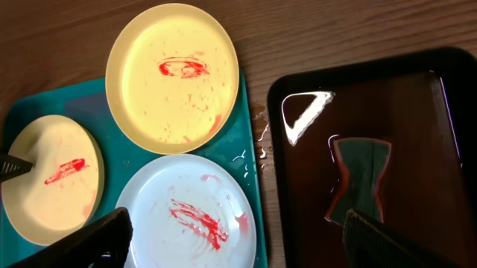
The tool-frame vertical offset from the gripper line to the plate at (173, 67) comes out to 0.7in up.
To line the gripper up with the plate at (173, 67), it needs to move 3.3in to the left.
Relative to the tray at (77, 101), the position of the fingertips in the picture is lower.
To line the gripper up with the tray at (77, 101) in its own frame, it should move 9.9in to the left and 1.6in down.
